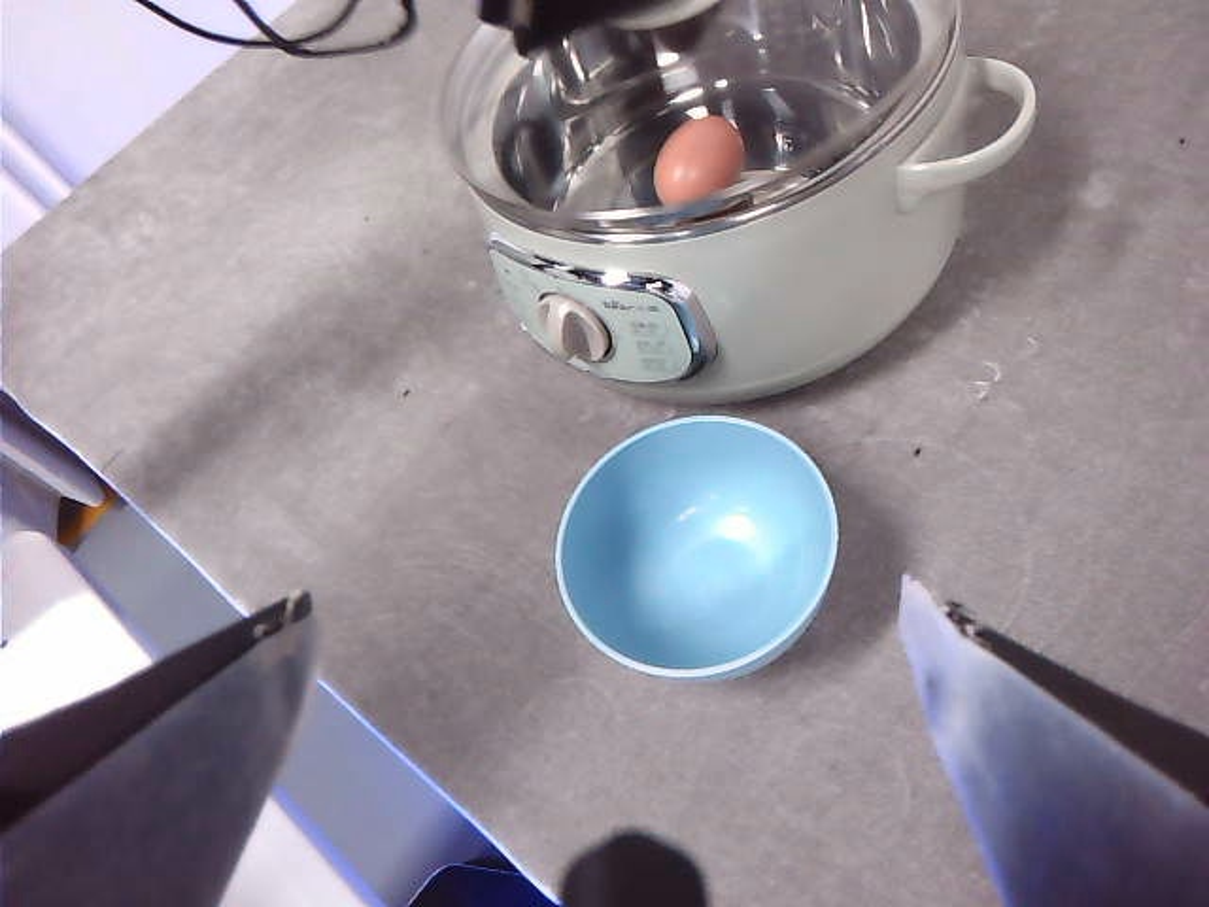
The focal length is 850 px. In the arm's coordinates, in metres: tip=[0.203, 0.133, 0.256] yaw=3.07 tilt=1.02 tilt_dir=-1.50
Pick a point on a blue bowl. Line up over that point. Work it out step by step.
Blue bowl: pixel (698, 545)
Spot straight below the gripper: (761, 892)
Error right in the image ≈ -0.014 m
Error up in the image ≈ 0.144 m
Image right, in the arm's axes = (cos(yaw), sin(yaw)) = (cos(3.07), sin(3.07)) = (-0.997, 0.072)
Image up, in the arm's axes = (-sin(yaw), cos(yaw)) = (-0.072, -0.997)
Move = error right × image right + error up × image up = -0.014 × (-0.997, 0.072) + 0.144 × (-0.072, -0.997) = (0.004, -0.145) m
Target = tip + move = (0.203, 0.133) + (0.004, -0.145) = (0.207, -0.012) m
Distance to move = √(0.004² + (-0.145)²) = 0.145 m
Lined up to begin with (within 0.02 m)? 0.145 ≥ 0.02, so no
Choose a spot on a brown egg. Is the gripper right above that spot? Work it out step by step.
Brown egg: pixel (698, 159)
Spot straight below the gripper: (761, 892)
Error right in the image ≈ 0.008 m, after correcting for the viewing angle (in raw pixels, the point is left of the landing spot)
Error up in the image ≈ 0.321 m
Image right, in the arm's axes = (cos(yaw), sin(yaw)) = (cos(3.07), sin(3.07)) = (-0.997, 0.072)
Image up, in the arm's axes = (-sin(yaw), cos(yaw)) = (-0.072, -0.997)
Move = error right × image right + error up × image up = 0.008 × (-0.997, 0.072) + 0.321 × (-0.072, -0.997) = (-0.031, -0.319) m
Target = tip + move = (0.203, 0.133) + (-0.031, -0.319) = (0.172, -0.186) m
Distance to move = √((-0.031)² + (-0.319)²) = 0.321 m
Lined up (within 0.02 m)? 0.321 ≥ 0.02, so no
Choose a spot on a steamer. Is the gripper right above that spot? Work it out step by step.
Steamer: pixel (756, 265)
Spot straight below the gripper: (761, 892)
Error right in the image ≈ 0.030 m
Error up in the image ≈ 0.213 m
Image right, in the arm's axes = (cos(yaw), sin(yaw)) = (cos(3.07), sin(3.07)) = (-0.997, 0.072)
Image up, in the arm's axes = (-sin(yaw), cos(yaw)) = (-0.072, -0.997)
Move = error right × image right + error up × image up = 0.030 × (-0.997, 0.072) + 0.213 × (-0.072, -0.997) = (-0.045, -0.210) m
Target = tip + move = (0.203, 0.133) + (-0.045, -0.210) = (0.158, -0.077) m
Distance to move = √((-0.045)² + (-0.210)²) = 0.215 m
Lined up (within 0.02 m)? 0.215 ≥ 0.02, so no
